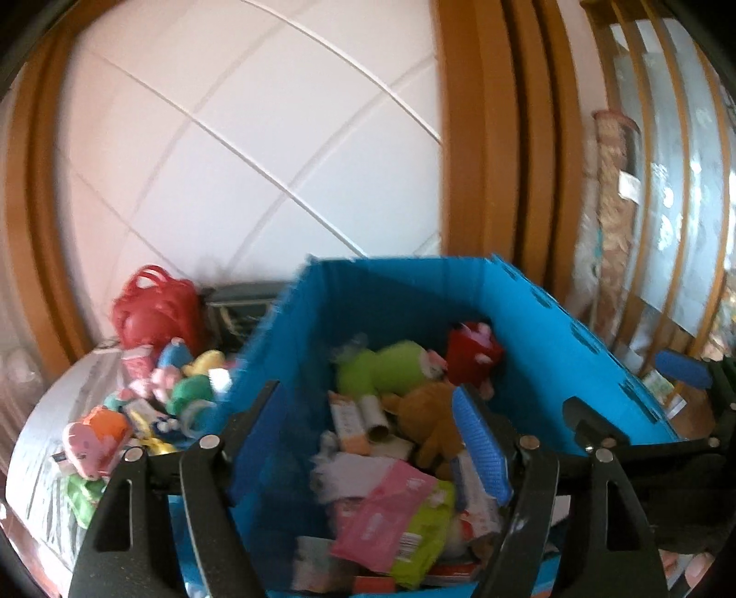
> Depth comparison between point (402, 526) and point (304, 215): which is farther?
point (304, 215)
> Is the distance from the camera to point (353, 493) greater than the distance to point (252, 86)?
Nope.
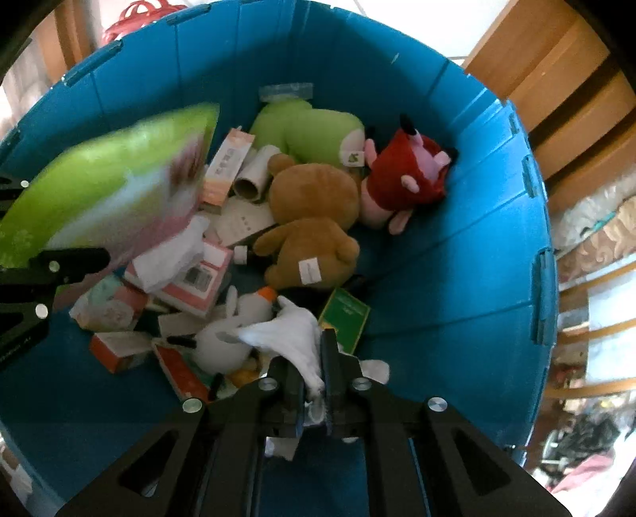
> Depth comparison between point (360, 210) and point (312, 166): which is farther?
point (360, 210)
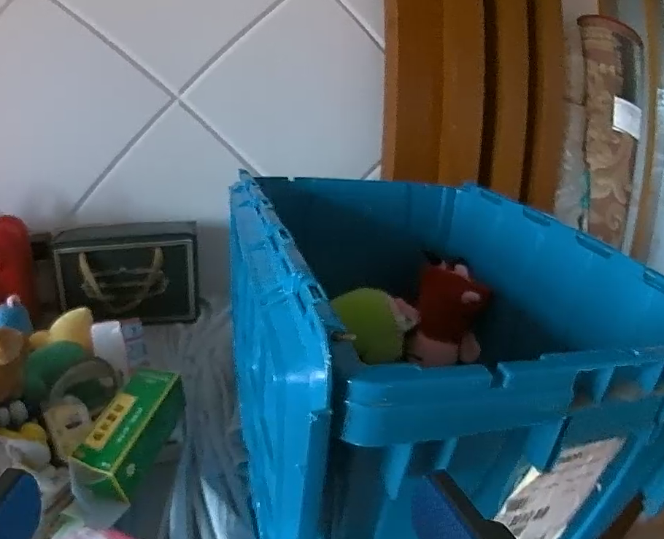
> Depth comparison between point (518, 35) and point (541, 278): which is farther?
point (518, 35)
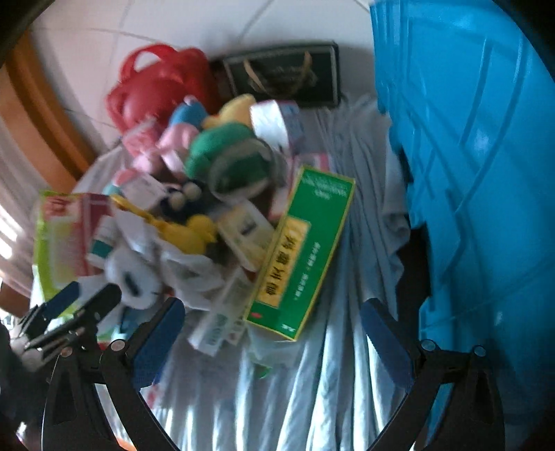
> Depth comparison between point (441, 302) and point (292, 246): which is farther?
point (292, 246)
